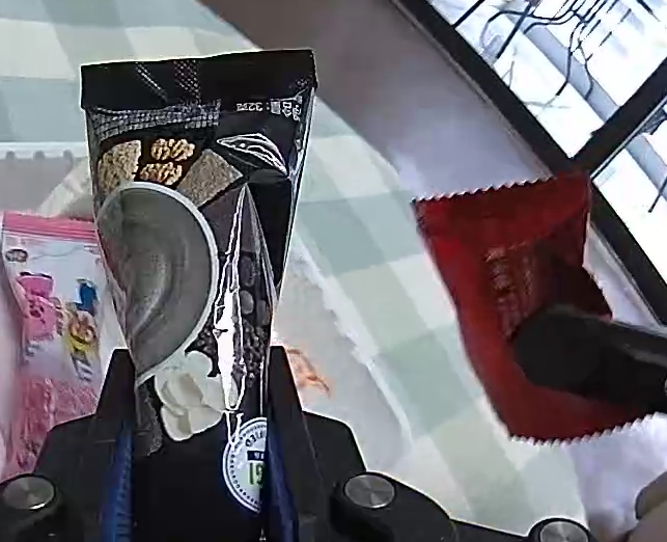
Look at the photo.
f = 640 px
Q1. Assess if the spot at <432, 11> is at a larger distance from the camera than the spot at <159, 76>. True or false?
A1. true

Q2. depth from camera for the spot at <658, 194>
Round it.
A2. 3.0 metres

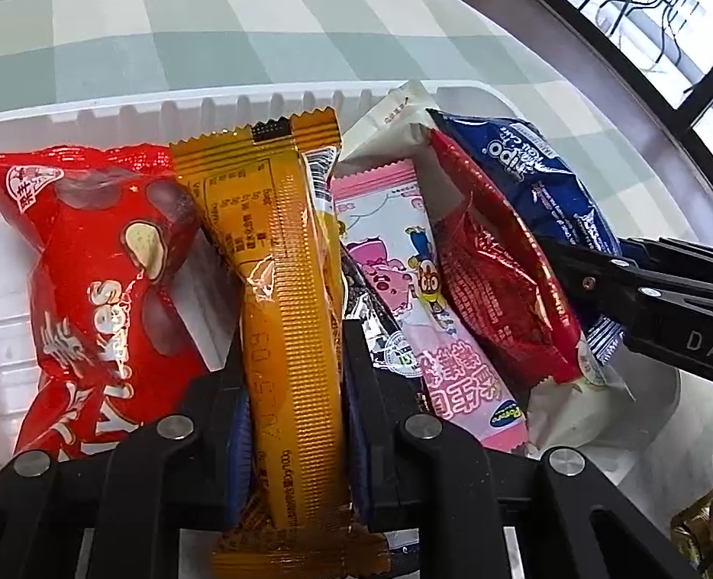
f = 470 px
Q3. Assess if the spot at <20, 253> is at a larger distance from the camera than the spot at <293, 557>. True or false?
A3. true

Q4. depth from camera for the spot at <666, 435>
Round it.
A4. 0.2 metres

